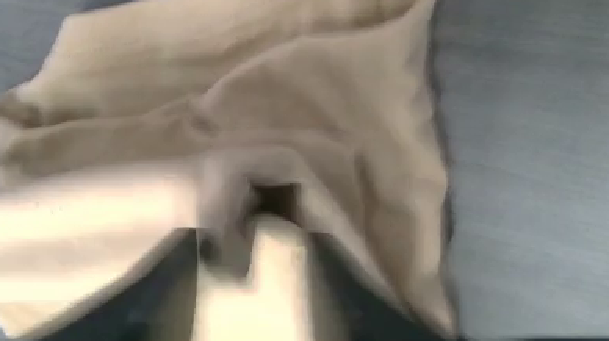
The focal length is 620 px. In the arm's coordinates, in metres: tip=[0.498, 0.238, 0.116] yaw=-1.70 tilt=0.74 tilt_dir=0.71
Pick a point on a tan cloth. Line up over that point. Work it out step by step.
Tan cloth: at (274, 74)
Where the gripper would land: (384, 140)
Error right in the image ≈ -0.044 m
Error up in the image ≈ 0.018 m
Image right, in the arm's axes = (cos(yaw), sin(yaw)) = (cos(-1.70), sin(-1.70)) = (-0.129, -0.992)
Image up, in the arm's axes = (-sin(yaw), cos(yaw)) = (0.992, -0.129)
Move = error right · image right + error up · image up = -0.044 · (-0.129, -0.992) + 0.018 · (0.992, -0.129) = (0.024, 0.041) m
New position = tip + move = (0.498, 0.238) + (0.024, 0.041) = (0.522, 0.279) m
Length of the move = √(0.024² + 0.041²) = 0.048 m
Lined up already (within 0.02 m)? 0.048 ≥ 0.02, so no
